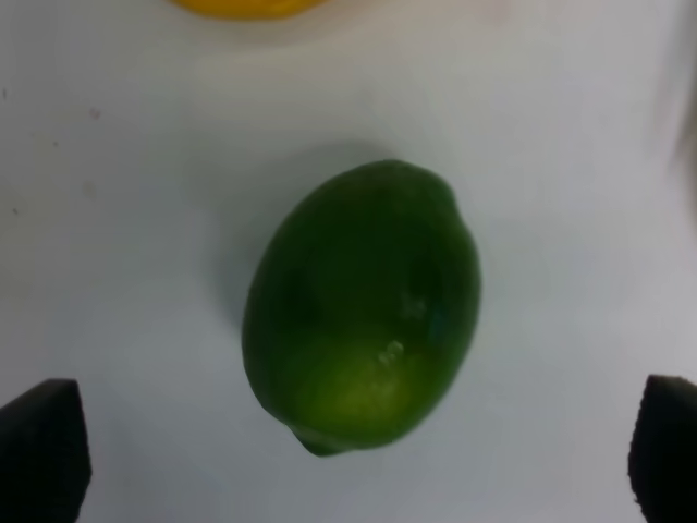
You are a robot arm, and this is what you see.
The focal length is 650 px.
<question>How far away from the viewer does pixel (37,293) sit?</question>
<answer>0.233 meters.</answer>
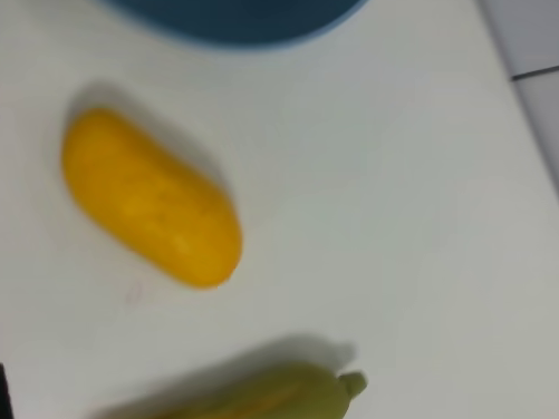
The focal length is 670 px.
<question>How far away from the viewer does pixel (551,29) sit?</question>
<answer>0.411 meters.</answer>
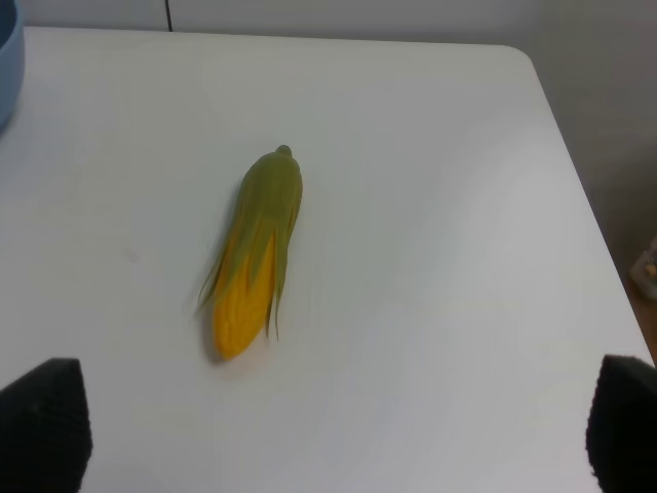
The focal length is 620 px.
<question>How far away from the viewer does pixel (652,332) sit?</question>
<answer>1.237 meters.</answer>
